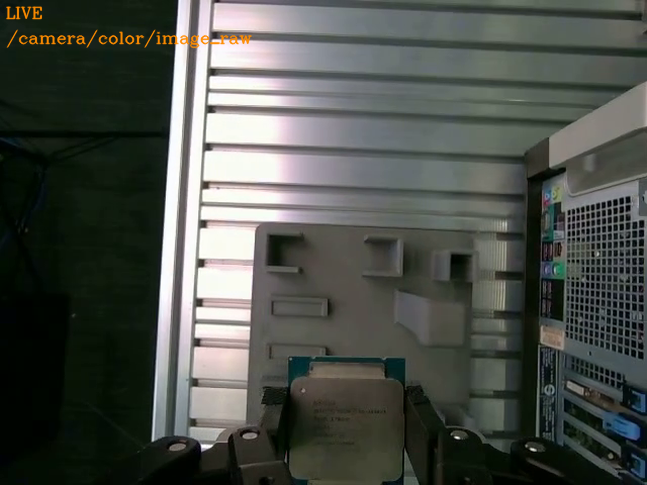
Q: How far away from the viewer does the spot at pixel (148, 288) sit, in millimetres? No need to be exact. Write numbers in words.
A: One thousand two hundred fifty millimetres
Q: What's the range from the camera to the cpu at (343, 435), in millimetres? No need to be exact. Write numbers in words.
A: One hundred forty-eight millimetres
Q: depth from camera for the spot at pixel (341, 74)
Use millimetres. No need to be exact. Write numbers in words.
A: Four hundred eighteen millimetres
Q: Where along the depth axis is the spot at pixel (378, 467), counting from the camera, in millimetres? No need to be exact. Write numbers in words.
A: One hundred forty-eight millimetres
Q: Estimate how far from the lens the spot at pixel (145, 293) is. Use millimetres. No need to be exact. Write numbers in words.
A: One thousand two hundred forty-nine millimetres
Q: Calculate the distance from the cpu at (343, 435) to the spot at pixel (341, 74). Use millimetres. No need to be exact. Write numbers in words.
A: Three hundred sixty-nine millimetres
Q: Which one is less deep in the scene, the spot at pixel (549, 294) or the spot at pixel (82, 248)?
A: The spot at pixel (549, 294)
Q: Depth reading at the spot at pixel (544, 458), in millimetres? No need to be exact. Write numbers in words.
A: One hundred three millimetres
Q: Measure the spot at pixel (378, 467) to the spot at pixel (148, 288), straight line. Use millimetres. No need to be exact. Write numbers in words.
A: One thousand two hundred thirty-nine millimetres
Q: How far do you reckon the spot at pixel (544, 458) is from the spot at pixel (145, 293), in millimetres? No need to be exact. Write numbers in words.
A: One thousand three hundred one millimetres
